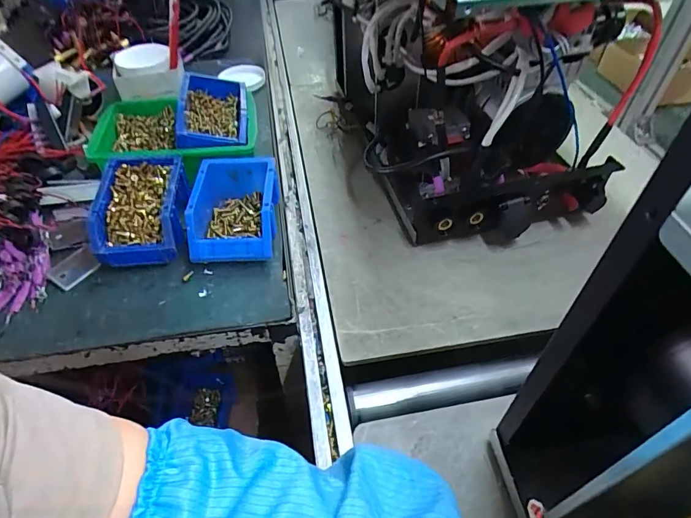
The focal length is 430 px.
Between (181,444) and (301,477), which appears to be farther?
(301,477)

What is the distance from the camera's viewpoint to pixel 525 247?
624 millimetres

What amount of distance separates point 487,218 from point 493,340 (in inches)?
7.01

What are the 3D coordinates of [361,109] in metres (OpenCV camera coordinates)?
(0.030, -0.278, 0.790)

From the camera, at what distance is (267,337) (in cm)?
52.4

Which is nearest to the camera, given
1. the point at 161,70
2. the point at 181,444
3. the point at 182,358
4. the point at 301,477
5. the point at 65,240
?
the point at 181,444

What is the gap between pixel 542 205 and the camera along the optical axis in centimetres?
62.5

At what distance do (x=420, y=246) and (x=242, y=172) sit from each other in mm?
284

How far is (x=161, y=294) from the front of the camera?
1.785 ft

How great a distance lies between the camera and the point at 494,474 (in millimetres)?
422

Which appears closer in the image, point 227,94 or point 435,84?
point 435,84

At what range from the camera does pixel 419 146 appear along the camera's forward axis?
640 millimetres

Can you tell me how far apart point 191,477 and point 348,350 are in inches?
10.85

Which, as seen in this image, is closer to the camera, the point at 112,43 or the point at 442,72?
the point at 442,72

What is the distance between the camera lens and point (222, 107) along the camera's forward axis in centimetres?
72.4

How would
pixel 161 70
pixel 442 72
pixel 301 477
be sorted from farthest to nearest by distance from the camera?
pixel 161 70
pixel 442 72
pixel 301 477

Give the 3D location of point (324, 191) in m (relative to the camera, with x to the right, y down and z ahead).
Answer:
(-0.035, -0.112, 0.707)

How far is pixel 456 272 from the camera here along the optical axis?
23.24 inches

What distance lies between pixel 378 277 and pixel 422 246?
0.276 feet

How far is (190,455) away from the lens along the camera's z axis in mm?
267

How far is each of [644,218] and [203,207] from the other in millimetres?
537

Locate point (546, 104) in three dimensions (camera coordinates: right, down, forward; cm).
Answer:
(28.4, -21.9, 60.3)

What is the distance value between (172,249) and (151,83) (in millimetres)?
329
